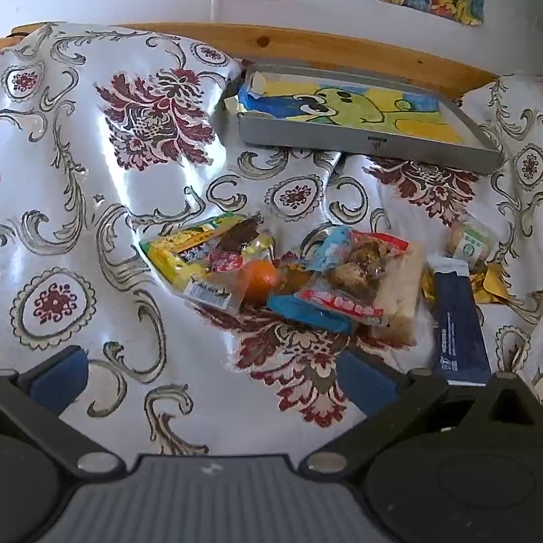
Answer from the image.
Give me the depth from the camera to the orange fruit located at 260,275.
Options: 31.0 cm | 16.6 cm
31.0 cm
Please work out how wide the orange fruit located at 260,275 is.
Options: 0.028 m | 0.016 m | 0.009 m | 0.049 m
0.028 m
